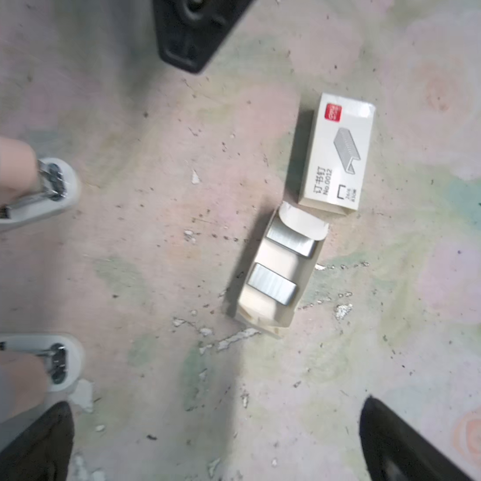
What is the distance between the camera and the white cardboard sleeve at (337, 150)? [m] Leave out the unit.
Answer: 0.154
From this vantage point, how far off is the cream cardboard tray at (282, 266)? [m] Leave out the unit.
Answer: 0.165
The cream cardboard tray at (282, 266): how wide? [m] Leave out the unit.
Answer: 0.031
